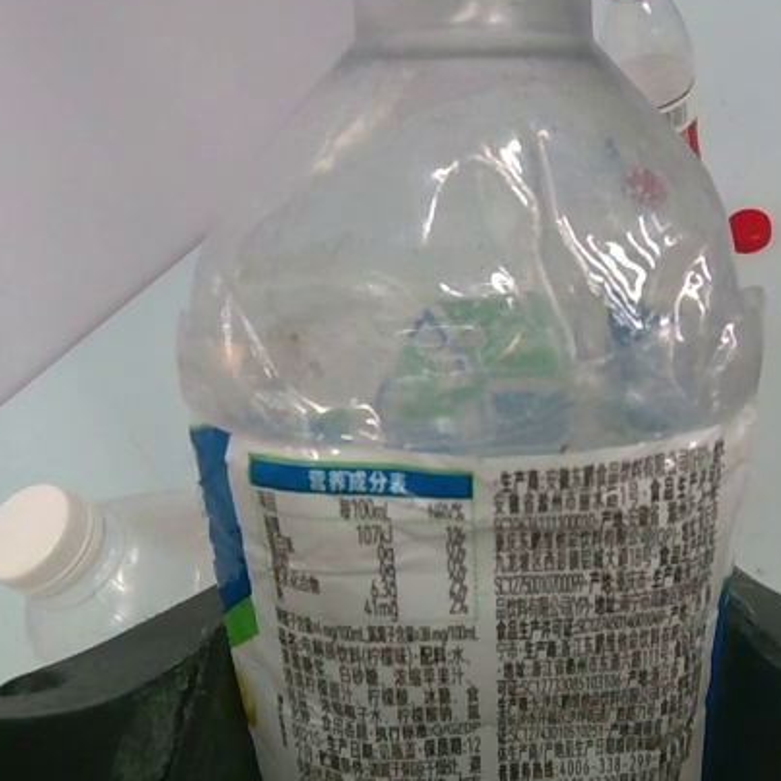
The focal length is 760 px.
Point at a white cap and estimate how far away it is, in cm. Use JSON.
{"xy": [41, 537], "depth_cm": 27.3}
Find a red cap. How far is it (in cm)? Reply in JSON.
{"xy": [752, 225], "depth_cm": 53.3}
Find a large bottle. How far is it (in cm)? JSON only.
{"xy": [471, 334], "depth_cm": 7.5}
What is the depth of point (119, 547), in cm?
29.1
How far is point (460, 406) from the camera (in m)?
0.073
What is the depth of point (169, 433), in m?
0.595
